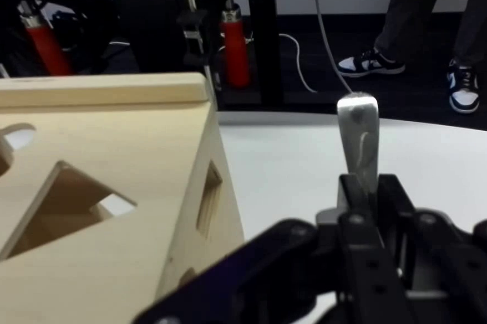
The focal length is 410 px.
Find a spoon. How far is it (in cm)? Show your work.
Location: (359, 123)
Endpoints: (344, 151), (378, 148)
Size in pixels = √((378 − 344)² + (151 − 148)²) = 34 px
Actual size ≈ 1.5 cm
Depth = focal length × actual size ÷ size in pixels = 410 × 1.5 ÷ 34 = 18.1 cm
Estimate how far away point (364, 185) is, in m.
0.177
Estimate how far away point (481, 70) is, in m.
1.752
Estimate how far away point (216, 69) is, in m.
0.376
